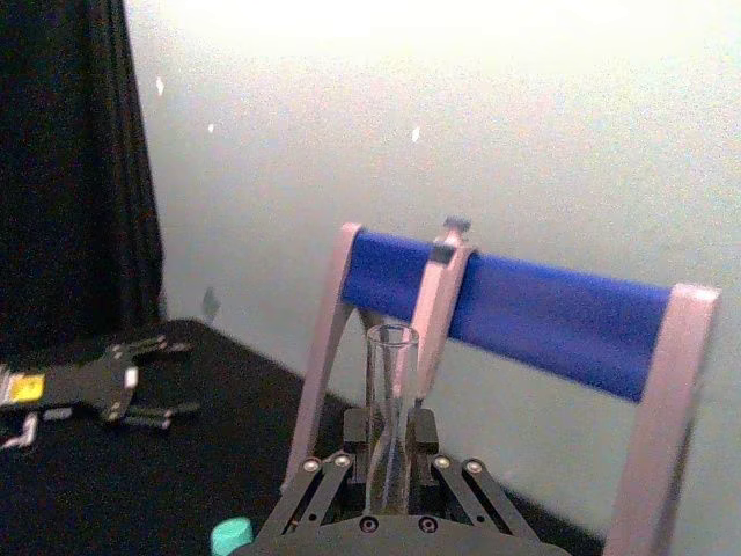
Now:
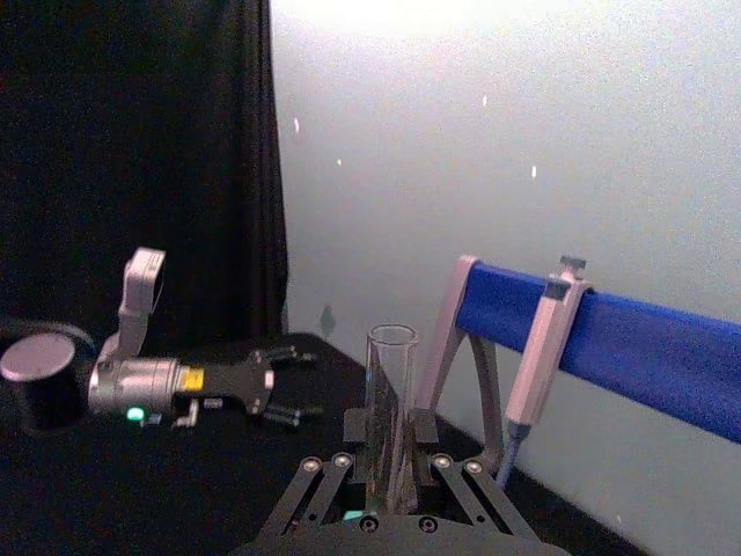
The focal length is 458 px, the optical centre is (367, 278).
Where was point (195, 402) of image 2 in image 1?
[32, 415]
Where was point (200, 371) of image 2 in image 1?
[39, 377]
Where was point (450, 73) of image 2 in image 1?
[326, 25]
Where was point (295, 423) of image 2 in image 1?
[165, 425]
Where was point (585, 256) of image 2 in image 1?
[468, 217]
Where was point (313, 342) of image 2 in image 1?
[193, 328]
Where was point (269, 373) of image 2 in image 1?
[131, 370]
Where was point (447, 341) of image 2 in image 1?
[334, 314]
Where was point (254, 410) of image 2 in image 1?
[111, 416]
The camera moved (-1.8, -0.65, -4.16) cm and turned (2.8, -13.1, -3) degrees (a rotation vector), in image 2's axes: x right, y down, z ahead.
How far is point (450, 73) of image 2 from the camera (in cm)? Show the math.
In image 1: (326, 25)
Lens distortion: small
Corrected for the turn = (326, 25) rotated by (-2.8, 13.1, 3) degrees = (444, 52)
Disparity in y = 52 − 73 = -21 px
Pixels from centre = 52 − 278 = -226 px
Depth = (focal length × move down − pixels from centre × move ahead) ÷ disparity = (458 × (-0.65) − (-226) × (-4.16)) ÷ (-21) = (-297.7 − 940.16) ÷ (-21) = -1237.86 ÷ (-21) = 58.9 cm
